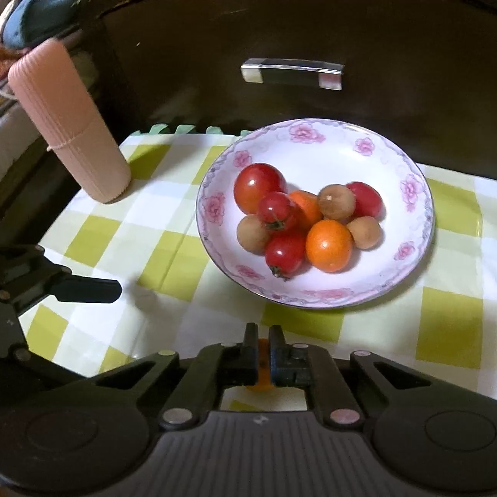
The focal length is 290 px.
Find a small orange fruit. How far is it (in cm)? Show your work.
Position in the image: (329, 246)
Endpoints: (329, 219), (329, 272)
Size in the image = 272 - 219 = 53 px
True size ≈ 3.6 cm
Distance = focal length * true size / size in the image = 290 * 3.6 / 53 = 19.7 cm
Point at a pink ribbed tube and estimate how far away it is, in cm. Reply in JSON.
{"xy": [95, 159], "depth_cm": 23.4}
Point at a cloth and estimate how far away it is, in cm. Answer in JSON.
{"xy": [478, 320], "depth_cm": 17.0}
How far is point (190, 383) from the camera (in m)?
0.07
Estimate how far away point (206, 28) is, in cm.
20.1
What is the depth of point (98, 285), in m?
0.17
